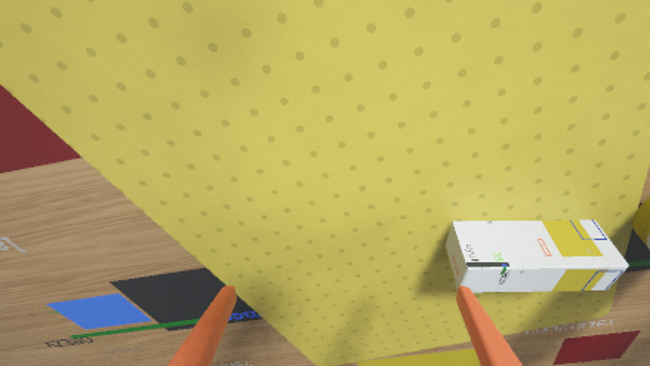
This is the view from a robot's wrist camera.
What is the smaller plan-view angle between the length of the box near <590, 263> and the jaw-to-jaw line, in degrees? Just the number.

0

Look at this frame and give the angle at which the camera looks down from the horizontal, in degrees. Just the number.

50

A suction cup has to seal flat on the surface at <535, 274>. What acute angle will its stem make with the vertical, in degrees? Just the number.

2

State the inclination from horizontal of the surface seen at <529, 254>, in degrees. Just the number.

90

